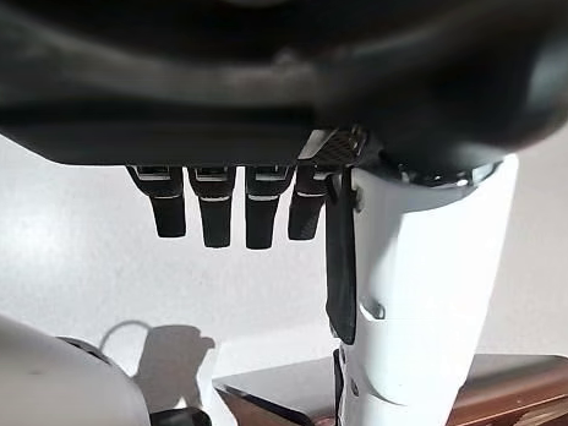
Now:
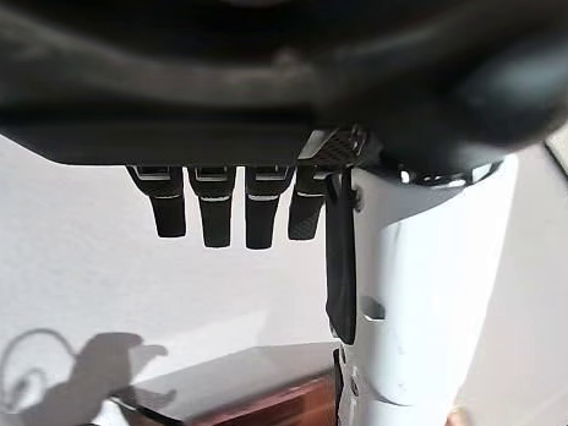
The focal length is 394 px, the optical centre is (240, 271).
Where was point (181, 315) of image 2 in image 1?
[281, 310]
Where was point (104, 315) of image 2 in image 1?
[209, 305]
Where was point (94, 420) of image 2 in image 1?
[198, 406]
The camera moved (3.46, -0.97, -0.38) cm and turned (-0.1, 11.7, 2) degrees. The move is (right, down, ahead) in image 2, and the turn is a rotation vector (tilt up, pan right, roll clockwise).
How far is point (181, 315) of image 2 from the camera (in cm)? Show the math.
Match in image 1: (281, 310)
Lens distortion: small
With the camera's turn undone = (281, 310) rotated by (0.1, -11.7, -2) degrees = (202, 309)
Parallax in x = 202 − 181 = 21 px
Pixels from centre = 202 − 240 = -38 px
Depth = (focal length × move right − pixels from centre × move ahead) / parallax = (394 × 3.46 − (-38) × (-0.38)) / 21 = (1363.24 − 14.44) / 21 = 1348.8 / 21 = 64.2 cm
